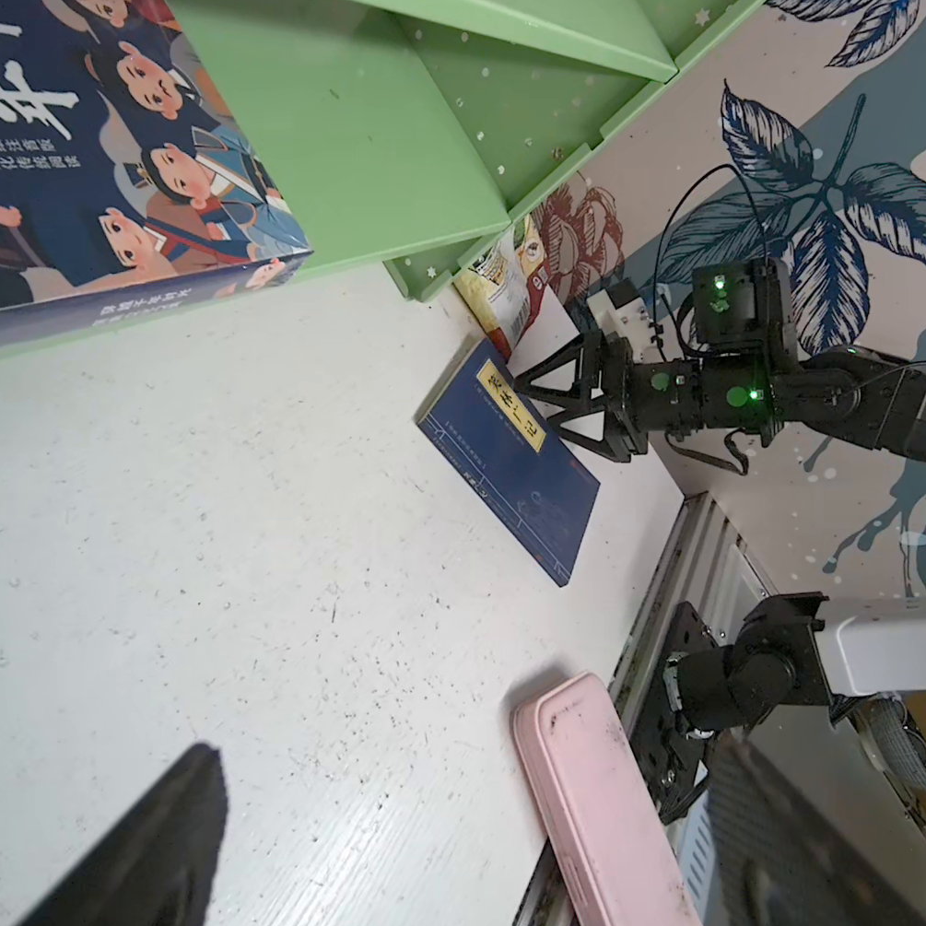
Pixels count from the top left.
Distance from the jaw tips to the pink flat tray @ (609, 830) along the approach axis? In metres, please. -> 0.194
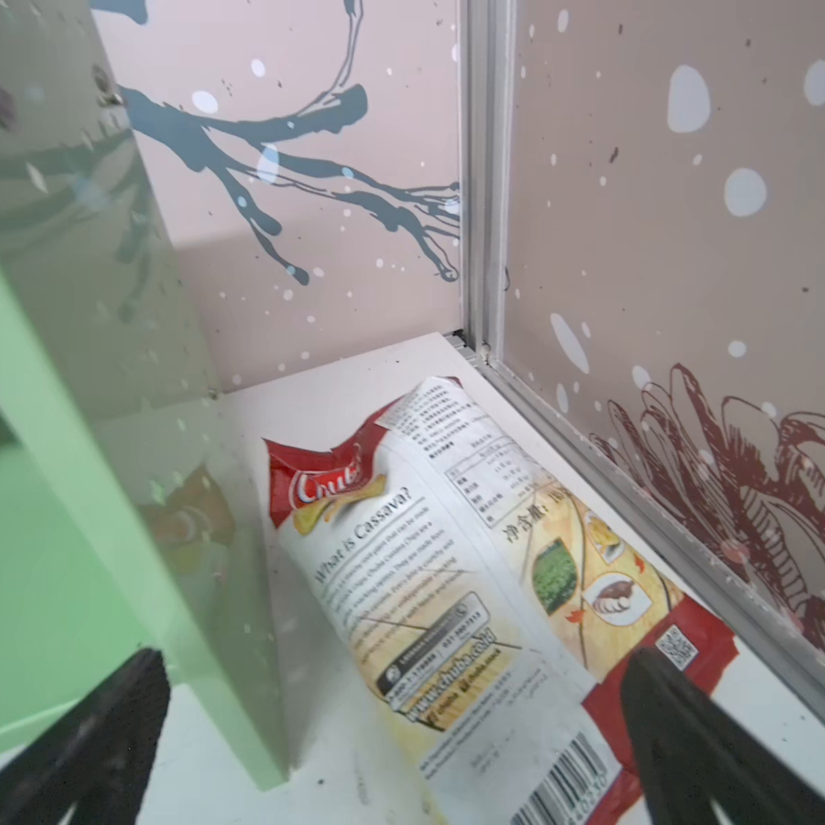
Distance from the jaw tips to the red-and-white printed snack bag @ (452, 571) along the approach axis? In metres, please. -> 0.119
